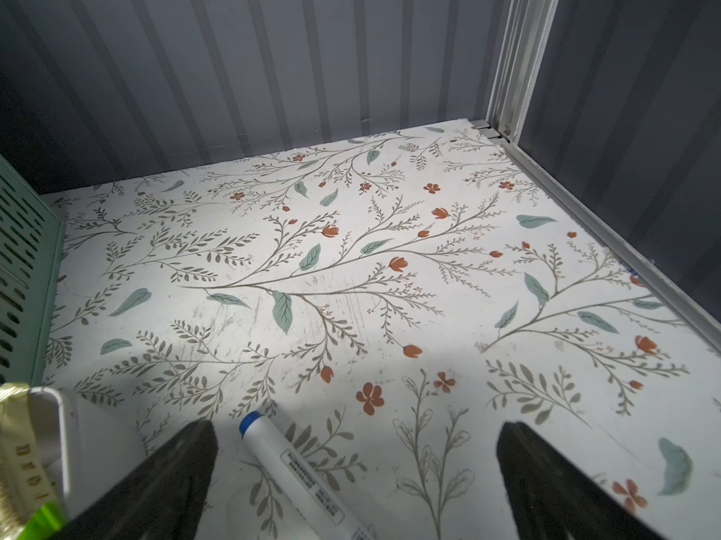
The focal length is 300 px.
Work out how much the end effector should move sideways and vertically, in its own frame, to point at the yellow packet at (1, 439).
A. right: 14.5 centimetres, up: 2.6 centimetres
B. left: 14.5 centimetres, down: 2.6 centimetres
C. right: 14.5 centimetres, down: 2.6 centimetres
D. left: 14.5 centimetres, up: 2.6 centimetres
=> B. left: 14.5 centimetres, down: 2.6 centimetres
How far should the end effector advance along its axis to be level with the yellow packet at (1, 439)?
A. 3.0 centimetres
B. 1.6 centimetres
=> B. 1.6 centimetres
